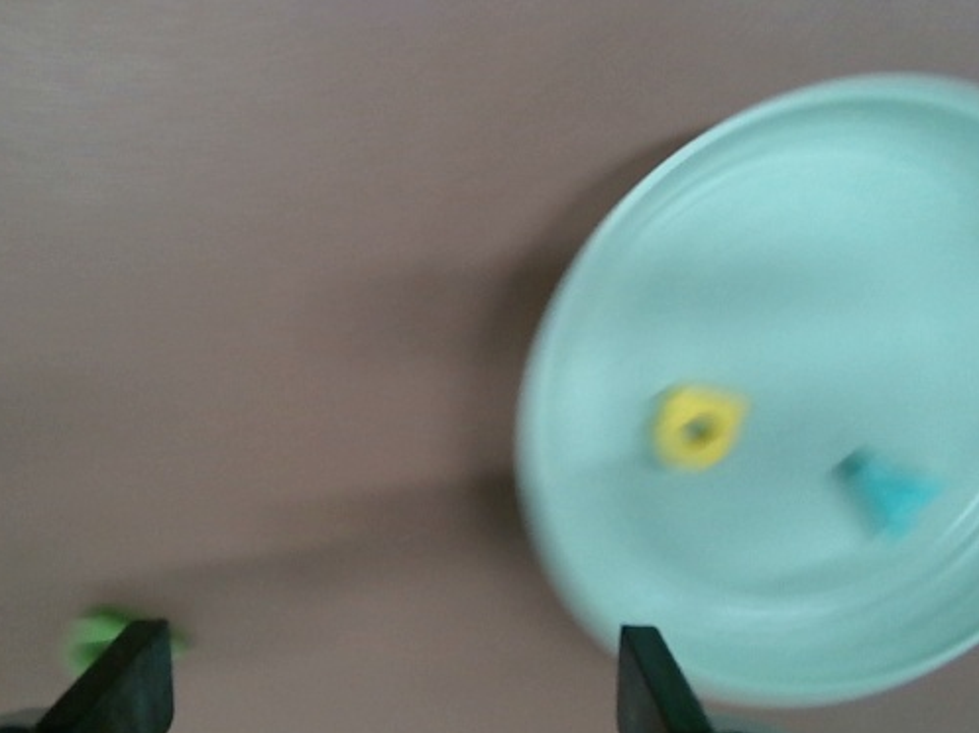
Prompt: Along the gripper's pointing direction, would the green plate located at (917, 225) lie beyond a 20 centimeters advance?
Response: No.

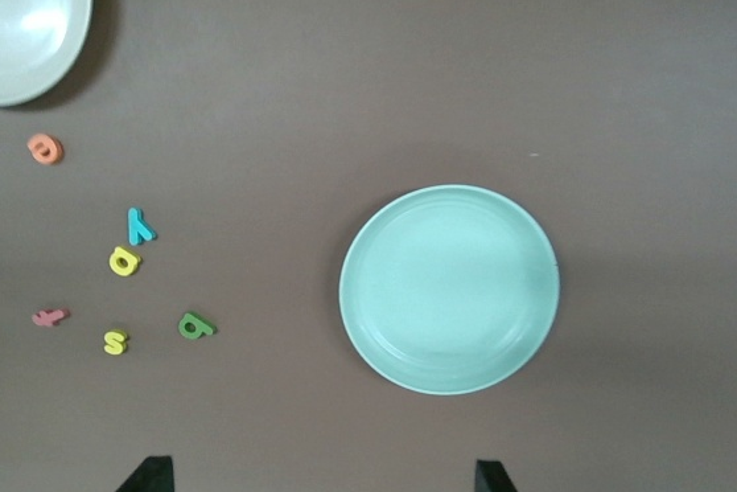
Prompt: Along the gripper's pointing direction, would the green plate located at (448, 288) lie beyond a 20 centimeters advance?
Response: Yes.

